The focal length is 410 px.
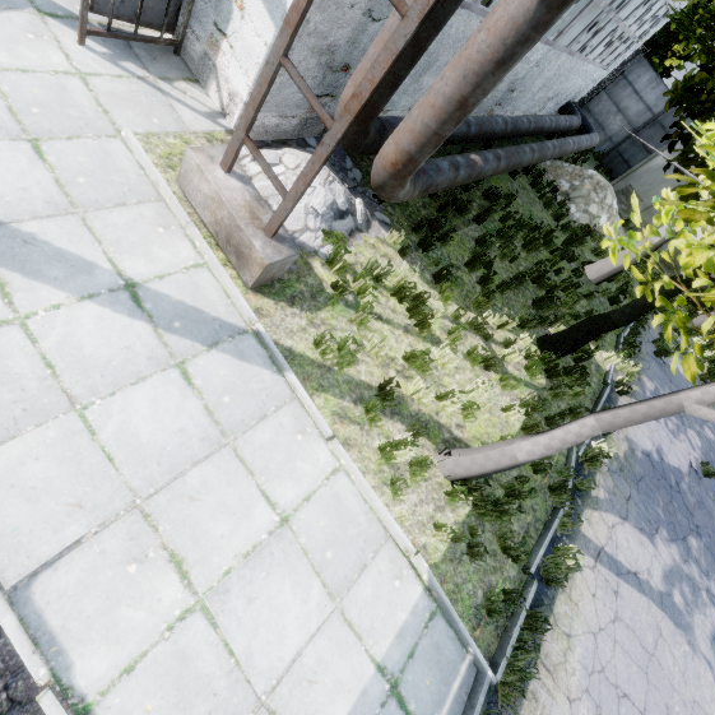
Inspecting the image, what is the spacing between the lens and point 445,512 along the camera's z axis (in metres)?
5.66

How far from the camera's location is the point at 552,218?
1330cm

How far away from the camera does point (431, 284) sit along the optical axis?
7.68 meters

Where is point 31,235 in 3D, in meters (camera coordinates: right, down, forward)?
(-3.27, -1.23, 3.93)

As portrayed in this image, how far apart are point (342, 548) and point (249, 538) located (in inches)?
42.8

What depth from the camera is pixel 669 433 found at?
37.3ft

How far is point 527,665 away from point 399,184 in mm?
6293

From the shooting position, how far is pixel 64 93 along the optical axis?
4744 millimetres

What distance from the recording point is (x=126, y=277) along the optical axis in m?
4.33

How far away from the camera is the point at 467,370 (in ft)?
23.8

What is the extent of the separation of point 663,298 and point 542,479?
477 cm

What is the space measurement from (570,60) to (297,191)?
1320 centimetres

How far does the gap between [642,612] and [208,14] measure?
11.8m

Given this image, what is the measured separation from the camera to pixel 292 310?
18.0 feet

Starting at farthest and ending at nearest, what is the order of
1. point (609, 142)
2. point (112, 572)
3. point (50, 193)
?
point (609, 142), point (50, 193), point (112, 572)

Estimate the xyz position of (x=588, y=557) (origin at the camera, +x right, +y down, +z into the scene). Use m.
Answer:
(3.83, 3.31, 7.09)

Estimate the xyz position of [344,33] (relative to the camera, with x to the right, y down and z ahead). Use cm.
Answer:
(-18, -457, 551)

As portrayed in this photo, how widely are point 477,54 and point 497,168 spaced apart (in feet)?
17.0

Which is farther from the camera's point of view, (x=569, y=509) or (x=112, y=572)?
(x=569, y=509)

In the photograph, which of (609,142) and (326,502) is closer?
(326,502)

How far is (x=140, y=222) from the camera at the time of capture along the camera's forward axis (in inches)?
184

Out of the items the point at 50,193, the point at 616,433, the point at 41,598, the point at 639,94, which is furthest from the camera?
the point at 639,94

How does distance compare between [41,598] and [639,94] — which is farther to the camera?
[639,94]
